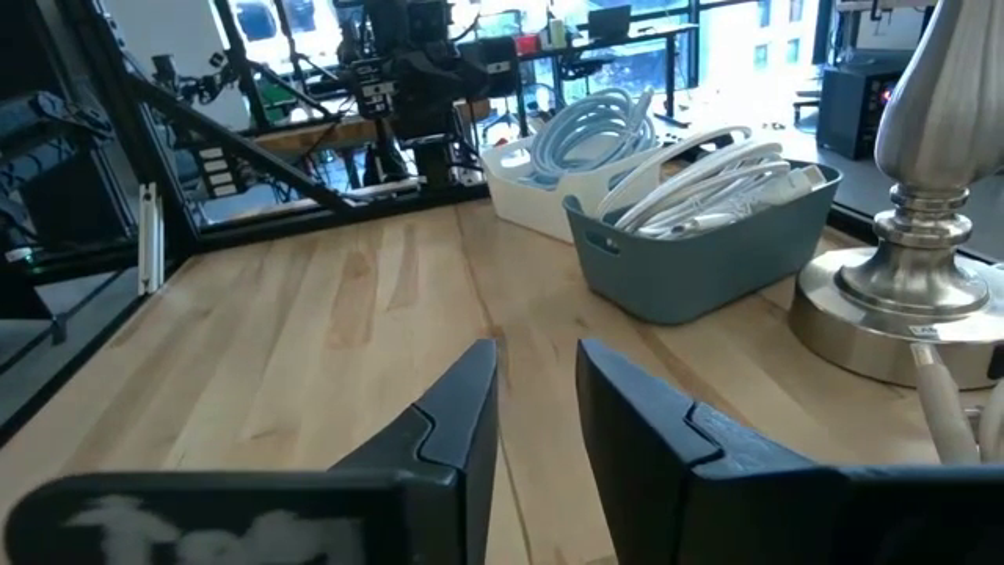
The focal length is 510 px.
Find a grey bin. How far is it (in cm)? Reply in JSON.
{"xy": [667, 280], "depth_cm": 36.0}
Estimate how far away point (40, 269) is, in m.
0.690
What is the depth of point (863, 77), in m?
2.951
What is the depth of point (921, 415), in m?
0.278
